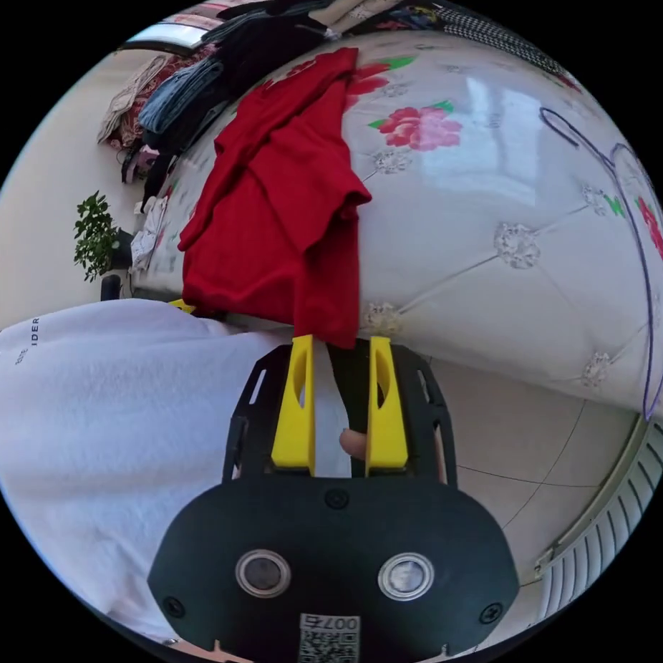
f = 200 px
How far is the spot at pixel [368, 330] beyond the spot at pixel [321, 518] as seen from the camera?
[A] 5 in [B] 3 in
A
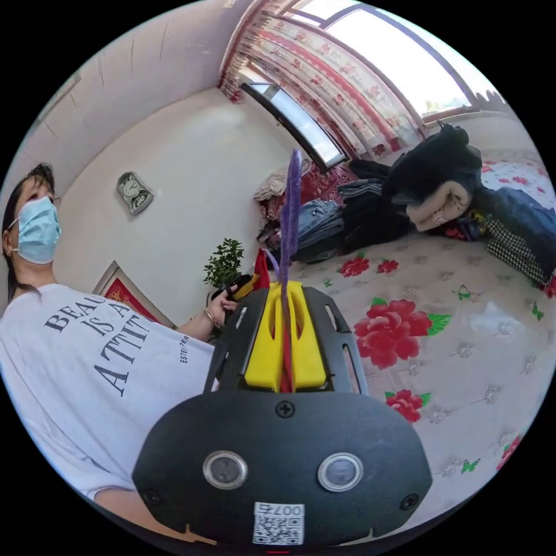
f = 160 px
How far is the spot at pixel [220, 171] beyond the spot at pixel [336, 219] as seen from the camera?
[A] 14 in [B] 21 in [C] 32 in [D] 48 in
C
